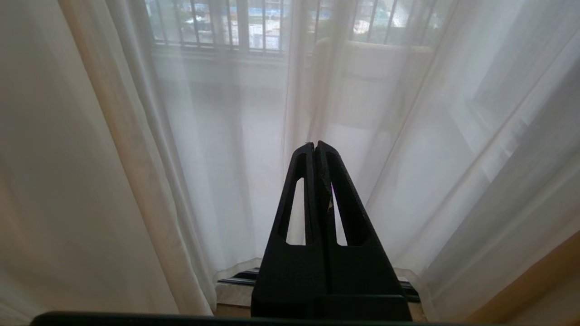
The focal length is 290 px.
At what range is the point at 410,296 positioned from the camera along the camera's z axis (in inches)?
48.18

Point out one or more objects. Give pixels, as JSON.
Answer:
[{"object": "railing", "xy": [218, 22]}, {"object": "curtains", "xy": [190, 136]}]

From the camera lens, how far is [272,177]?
31.59 inches
